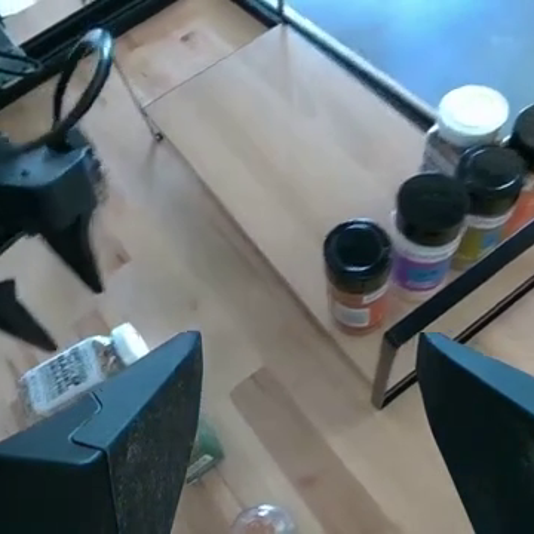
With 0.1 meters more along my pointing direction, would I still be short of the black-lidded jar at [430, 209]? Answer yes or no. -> Yes.
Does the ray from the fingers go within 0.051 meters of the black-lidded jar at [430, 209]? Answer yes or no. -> No.
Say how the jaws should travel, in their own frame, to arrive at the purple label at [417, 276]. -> 0.097 meters right, then 0.072 meters down, then 0.228 meters forward.
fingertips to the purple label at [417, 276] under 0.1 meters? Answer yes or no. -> No.
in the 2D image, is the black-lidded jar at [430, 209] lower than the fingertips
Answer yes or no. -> No.
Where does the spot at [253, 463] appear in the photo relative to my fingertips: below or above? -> Below.
